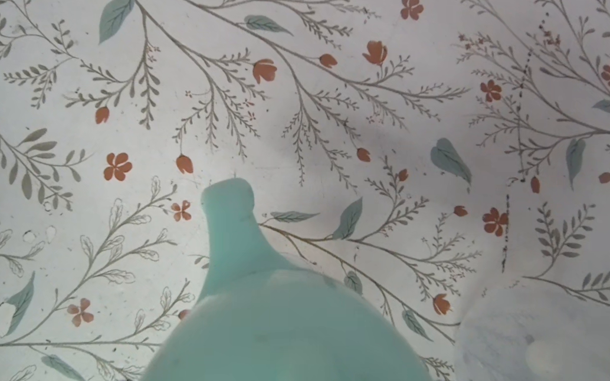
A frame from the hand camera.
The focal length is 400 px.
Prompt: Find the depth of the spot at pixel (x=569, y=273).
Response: 10.3 inches

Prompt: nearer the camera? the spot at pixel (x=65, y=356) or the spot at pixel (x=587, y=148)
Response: the spot at pixel (x=65, y=356)

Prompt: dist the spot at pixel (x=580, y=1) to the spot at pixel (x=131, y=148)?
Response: 12.7 inches

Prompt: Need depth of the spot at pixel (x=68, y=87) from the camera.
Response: 9.1 inches

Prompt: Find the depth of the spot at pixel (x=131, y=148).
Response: 9.2 inches

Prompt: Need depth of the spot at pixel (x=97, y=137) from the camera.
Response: 9.1 inches

